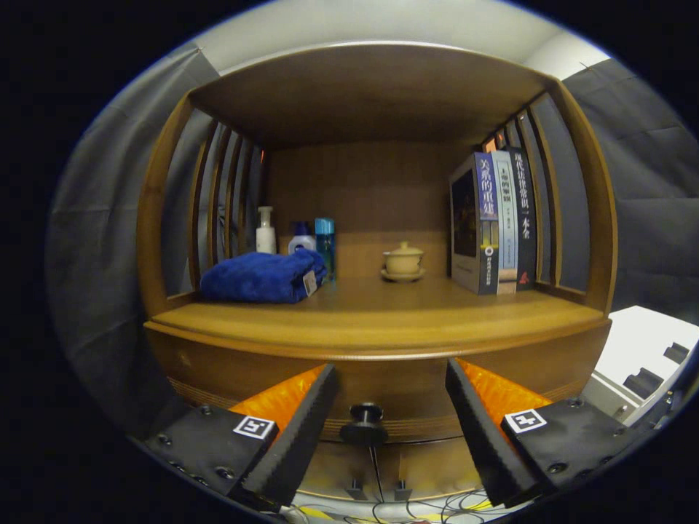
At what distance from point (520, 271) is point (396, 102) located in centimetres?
40.4

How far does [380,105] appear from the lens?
35.5cm

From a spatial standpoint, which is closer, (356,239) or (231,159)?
(231,159)

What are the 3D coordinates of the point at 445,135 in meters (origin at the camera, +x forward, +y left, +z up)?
(0.460, -0.213, 0.351)

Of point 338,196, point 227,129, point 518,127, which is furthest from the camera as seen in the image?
point 338,196

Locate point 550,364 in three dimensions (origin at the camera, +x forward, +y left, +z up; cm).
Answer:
(14.7, -18.9, -11.5)

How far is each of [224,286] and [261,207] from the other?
0.287m

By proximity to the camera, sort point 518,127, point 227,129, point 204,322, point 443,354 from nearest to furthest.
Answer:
point 443,354
point 204,322
point 518,127
point 227,129

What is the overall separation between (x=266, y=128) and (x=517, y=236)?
1.803ft

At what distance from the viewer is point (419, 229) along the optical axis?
1.711 ft

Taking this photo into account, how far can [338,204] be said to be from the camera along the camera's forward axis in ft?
1.781

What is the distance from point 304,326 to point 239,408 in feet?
0.490

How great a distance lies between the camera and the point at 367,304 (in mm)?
306

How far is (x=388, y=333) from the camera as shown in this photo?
205 millimetres

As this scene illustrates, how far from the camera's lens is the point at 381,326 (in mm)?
224

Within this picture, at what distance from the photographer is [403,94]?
1.023 feet

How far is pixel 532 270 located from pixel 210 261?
0.532 metres

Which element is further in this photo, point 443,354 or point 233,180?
point 233,180

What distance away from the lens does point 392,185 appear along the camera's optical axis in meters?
0.525

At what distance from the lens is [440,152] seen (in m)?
0.505

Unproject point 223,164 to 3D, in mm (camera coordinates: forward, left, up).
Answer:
(375, 251, 213)

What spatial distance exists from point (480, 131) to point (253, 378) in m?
0.642

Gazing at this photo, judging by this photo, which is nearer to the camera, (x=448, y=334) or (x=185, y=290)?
(x=448, y=334)
